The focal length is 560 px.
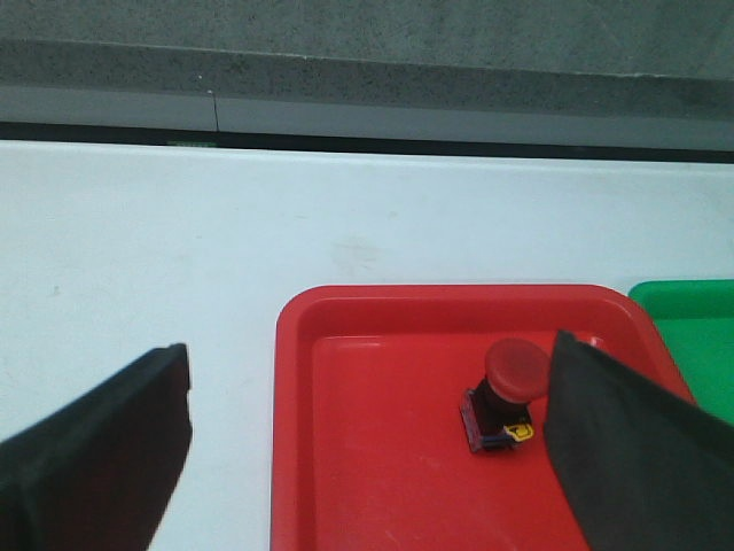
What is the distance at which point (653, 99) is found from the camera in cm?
52.8

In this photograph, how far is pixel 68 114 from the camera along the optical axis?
0.512 m

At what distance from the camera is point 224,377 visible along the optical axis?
37.4 cm

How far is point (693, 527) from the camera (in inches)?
2.76

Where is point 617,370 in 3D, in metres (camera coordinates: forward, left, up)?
(0.090, -0.040, -0.019)

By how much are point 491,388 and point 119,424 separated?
26.3cm

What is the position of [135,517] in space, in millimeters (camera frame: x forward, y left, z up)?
(87, 35, -41)

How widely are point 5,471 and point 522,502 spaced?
1.074 feet

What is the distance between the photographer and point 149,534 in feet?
0.300

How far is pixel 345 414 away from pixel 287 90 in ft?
0.941

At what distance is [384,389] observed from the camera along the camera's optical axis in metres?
0.376

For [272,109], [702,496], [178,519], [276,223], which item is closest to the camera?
[702,496]

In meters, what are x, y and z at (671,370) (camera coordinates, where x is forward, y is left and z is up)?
(0.373, -0.199, -0.079)

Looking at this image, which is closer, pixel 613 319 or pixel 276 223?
pixel 613 319

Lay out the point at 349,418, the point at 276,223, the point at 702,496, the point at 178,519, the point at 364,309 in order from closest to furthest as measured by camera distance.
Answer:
the point at 702,496
the point at 178,519
the point at 349,418
the point at 364,309
the point at 276,223

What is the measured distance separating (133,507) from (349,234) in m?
0.394

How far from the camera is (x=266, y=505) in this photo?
322mm

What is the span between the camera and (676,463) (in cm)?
7.3

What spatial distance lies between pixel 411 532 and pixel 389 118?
359mm

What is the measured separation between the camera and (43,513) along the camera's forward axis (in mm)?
64

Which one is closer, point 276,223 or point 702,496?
point 702,496

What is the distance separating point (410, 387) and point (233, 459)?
12.1 centimetres
